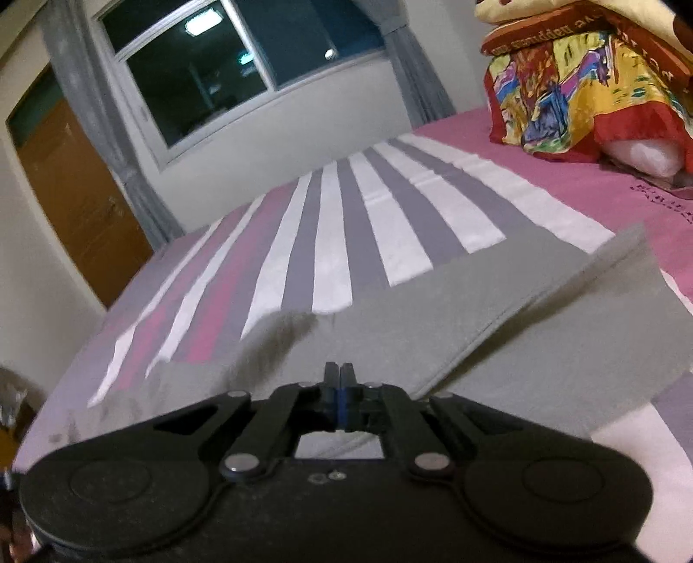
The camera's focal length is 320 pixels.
- Estimate the extra distance from the camera to the surface at (85, 395) compared with the surface at (448, 273).
- Just about 137 millimetres.
- distance camera the surface at (124, 183)
- That's 1625 millimetres.
- How far into the scene is the surface at (553, 155), counting from the camera?
- 455 millimetres or so.
